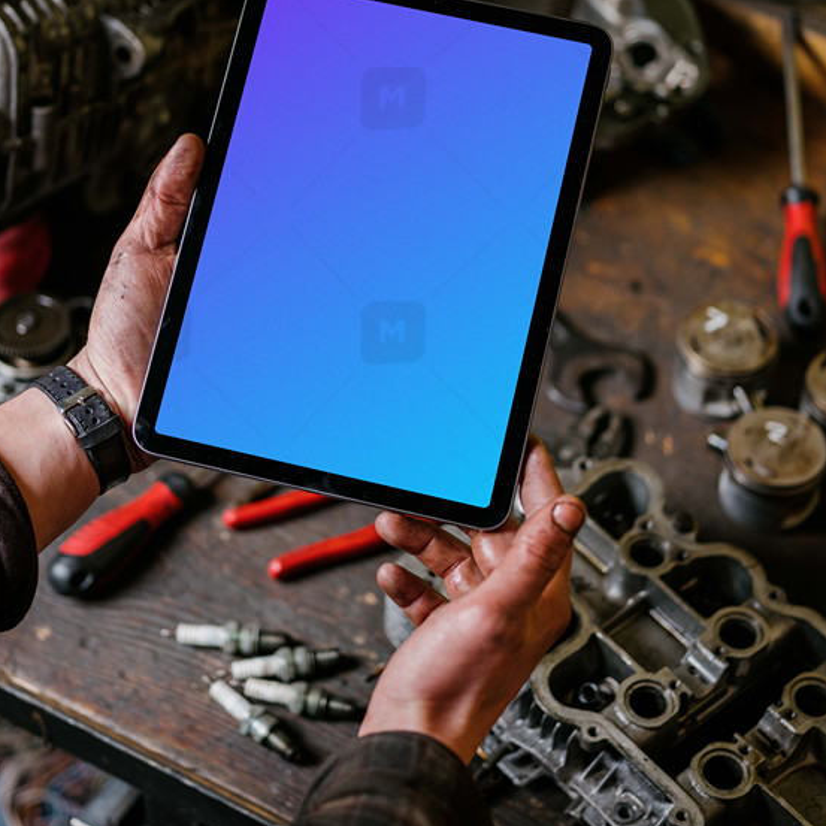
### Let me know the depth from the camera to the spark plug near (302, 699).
About 1.344 m

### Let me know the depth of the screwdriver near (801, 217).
About 1.632 m

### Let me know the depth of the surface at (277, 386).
About 1.273 m

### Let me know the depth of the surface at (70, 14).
About 1.493 m

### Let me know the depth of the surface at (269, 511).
About 1.449 m

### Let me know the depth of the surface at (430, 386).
About 1.263 m

